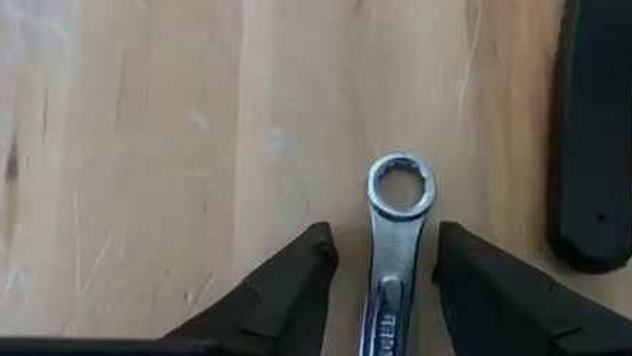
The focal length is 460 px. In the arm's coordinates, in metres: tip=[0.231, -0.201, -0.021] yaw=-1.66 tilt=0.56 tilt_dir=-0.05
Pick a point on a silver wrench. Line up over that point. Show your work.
Silver wrench: pixel (396, 213)
Going straight down, the gripper lands at: (388, 245)
Offset right in the image ≈ 0.001 m
Offset up in the image ≈ 0.005 m
Image right, in the arm's axes = (cos(yaw), sin(yaw)) = (cos(-1.66), sin(-1.66)) = (-0.089, -0.996)
Image up, in the arm's axes = (-sin(yaw), cos(yaw)) = (0.996, -0.089)
Move = offset right * image right + offset up * image up = 0.001 * (-0.089, -0.996) + 0.005 * (0.996, -0.089) = (0.005, -0.001) m
Goal = tip + move = (0.231, -0.201) + (0.005, -0.001) = (0.236, -0.202) m
Length of the move = sqrt(0.005^2 + (-0.001)^2) = 0.005 m
Lined up before the move (within 0.02 m)? 0.005 < 0.02, so yes
